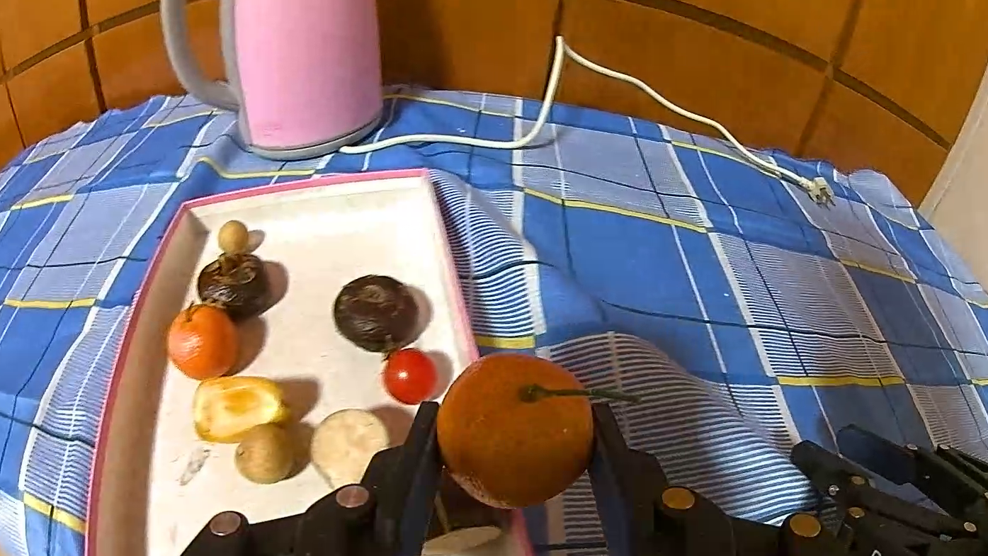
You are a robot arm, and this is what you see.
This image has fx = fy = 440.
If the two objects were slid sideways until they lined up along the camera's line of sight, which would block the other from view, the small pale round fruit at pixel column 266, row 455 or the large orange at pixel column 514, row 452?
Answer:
the large orange
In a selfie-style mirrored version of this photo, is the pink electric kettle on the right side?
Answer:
yes
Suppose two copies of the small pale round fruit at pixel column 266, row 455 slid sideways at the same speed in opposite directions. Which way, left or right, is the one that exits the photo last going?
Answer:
right
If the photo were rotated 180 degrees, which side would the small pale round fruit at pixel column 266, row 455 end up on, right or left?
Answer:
right
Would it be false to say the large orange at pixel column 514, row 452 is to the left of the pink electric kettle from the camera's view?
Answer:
yes
